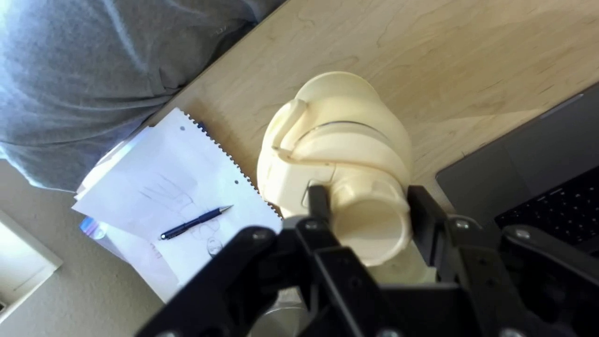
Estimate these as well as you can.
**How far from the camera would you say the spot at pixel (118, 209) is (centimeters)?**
Its depth is about 51.5 cm.

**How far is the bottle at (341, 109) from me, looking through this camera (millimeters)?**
Roughly 183 mm from the viewpoint.

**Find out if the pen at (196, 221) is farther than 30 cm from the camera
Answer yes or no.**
yes

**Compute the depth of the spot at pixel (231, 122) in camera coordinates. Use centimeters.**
49.7 cm, roughly.

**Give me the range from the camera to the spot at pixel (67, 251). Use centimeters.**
Somewhere near 63.4 cm.

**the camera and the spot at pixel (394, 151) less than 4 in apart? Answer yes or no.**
no

